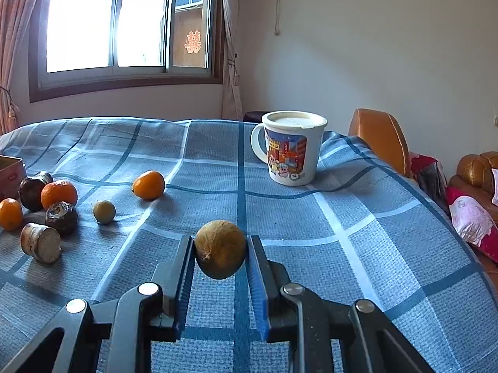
Give me the width of the small brown fruit at x=221, y=249, please. Use centimeters. Answer in JSON.
=> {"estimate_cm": 2.3}
